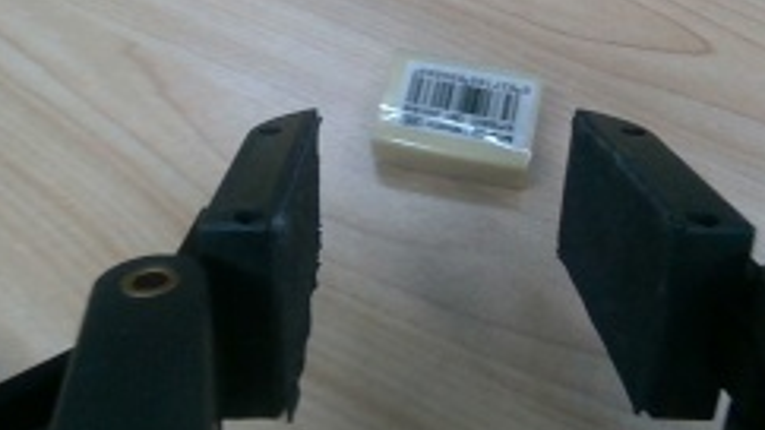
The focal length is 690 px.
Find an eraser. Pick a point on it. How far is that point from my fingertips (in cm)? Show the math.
Where the fingertips would meet: pixel (429, 178), depth ≈ 11.2 cm
Eraser: pixel (456, 128), depth ≈ 13.8 cm
Forward = object depth - fingertip depth = 13.8 - 11.2 = 2.6 cm
Right of the fingertips ≈ 0.7 cm
Down from the fingertips ≈ -0.9 cm
Total distance = √(forward² + right² + down²) = √(2.6² + 0.7² + (-0.9)²) = 2.8 cm
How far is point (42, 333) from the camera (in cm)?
14.0
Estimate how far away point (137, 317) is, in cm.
6.5
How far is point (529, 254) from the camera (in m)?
0.14
